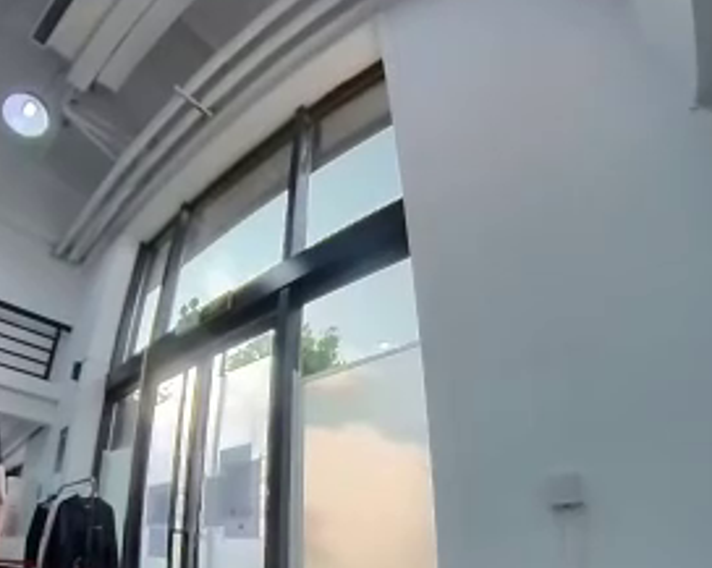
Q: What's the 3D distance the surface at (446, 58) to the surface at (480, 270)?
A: 1.41 m
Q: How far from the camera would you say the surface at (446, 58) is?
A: 2.12 m
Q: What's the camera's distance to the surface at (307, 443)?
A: 1.85 m
